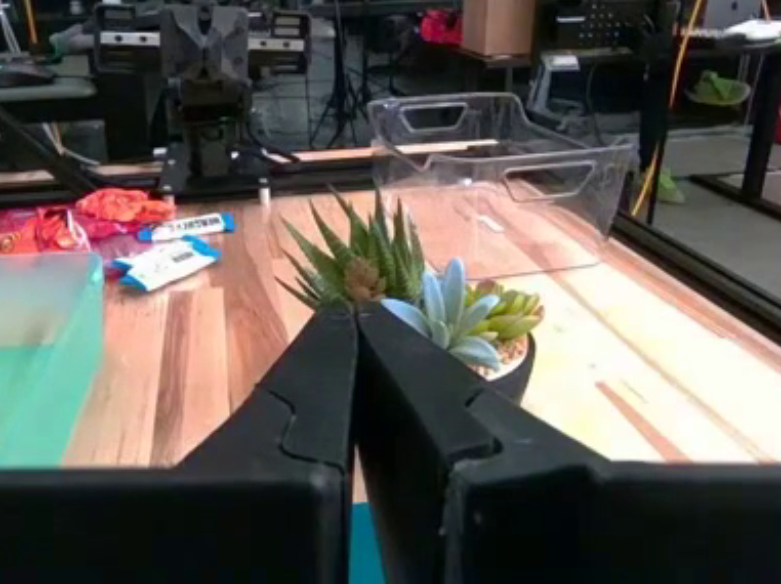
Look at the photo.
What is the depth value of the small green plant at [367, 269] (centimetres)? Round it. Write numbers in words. Thirty-four centimetres
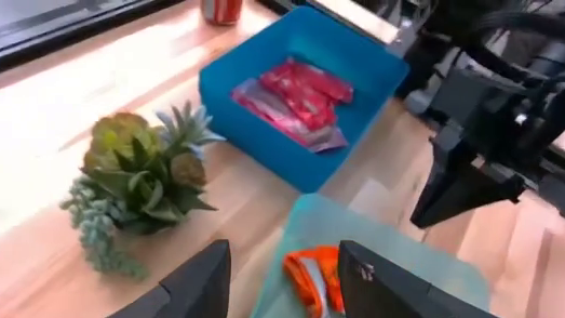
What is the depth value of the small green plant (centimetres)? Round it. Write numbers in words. Twenty-six centimetres
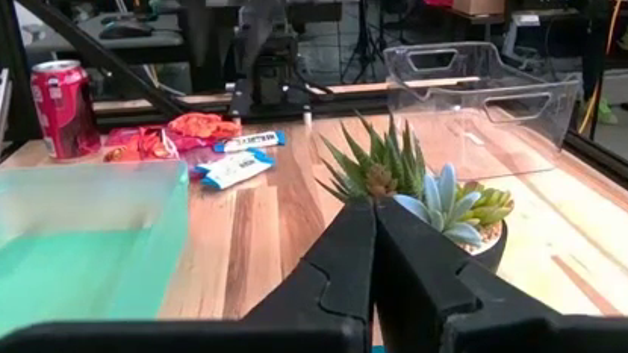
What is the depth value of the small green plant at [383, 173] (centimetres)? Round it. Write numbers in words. Thirty-four centimetres
